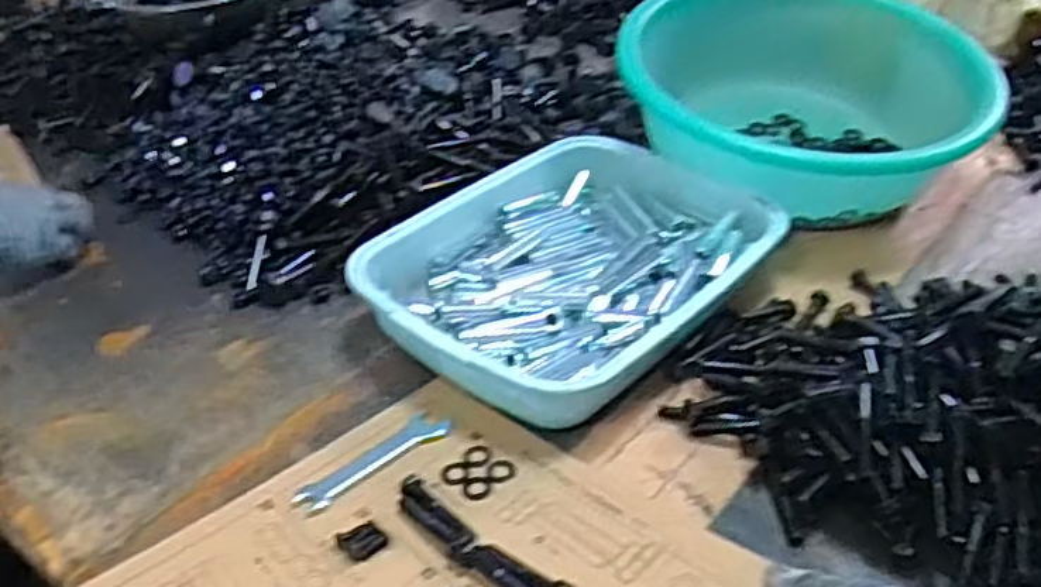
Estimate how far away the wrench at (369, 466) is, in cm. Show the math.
Edge pixels: (298, 505), (442, 419)
Real span across the view ≈ 11.0 cm
Span in the image = sqrt((442 - 298)^2 + (505 - 419)^2) = 168 px
Focal length ≈ 880 px
Depth = focal length * real span / span in the image = 880 * 11.0 / 168 = 57.6 cm
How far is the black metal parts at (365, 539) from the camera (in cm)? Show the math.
Edge pixels: (341, 551), (385, 532)
Real span across the view ≈ 2.8 cm
Span in the image = sqrt((385 - 341)^2 + (551 - 532)^2) = 48 px
Depth = focal length * real span / span in the image = 880 * 2.8 / 48 = 51.3 cm
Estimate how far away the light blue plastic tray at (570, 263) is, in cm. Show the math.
Edge pixels: (345, 277), (790, 221)
Real span across the view ≈ 36.6 cm
Span in the image = sqrt((790 - 345)^2 + (277 - 221)^2) = 449 px
Depth = focal length * real span / span in the image = 880 * 36.6 / 449 = 71.7 cm
